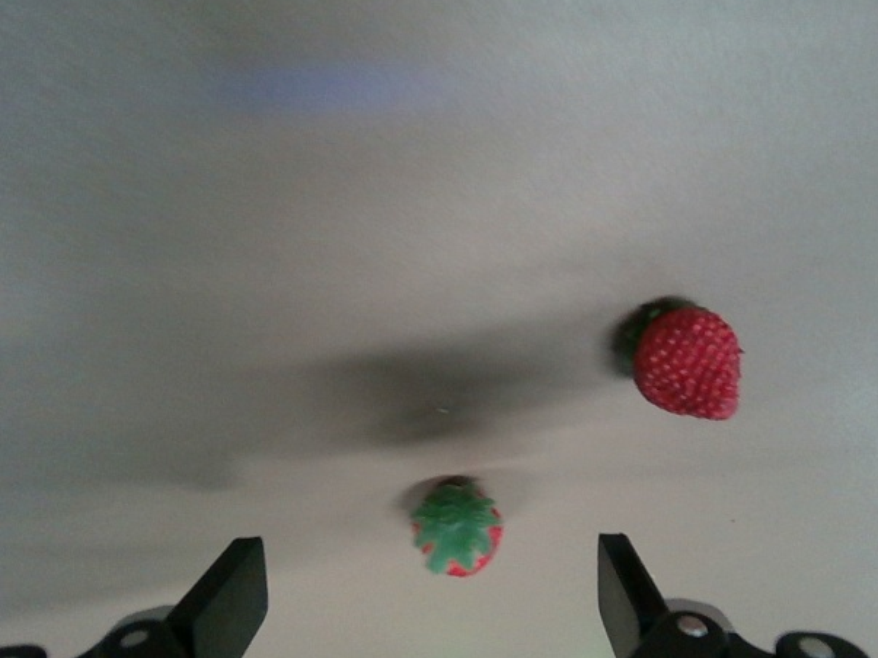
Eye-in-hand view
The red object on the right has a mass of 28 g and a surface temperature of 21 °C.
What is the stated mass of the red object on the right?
28 g
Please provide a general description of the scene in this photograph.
Two red strawberry-like objects rest on a plain, pale surface, one of them showing a green leafy cap towards the camera. Two dark gripper fingers enter from the bottom edge of the view. Soft shadows fall across the surface, and a faint bluish patch appears near the top.
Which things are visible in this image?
Two strawberry-like objects, two dark gripper fingers and a pale surface
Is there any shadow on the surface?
Yes, there is.
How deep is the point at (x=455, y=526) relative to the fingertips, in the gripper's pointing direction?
0.9 in
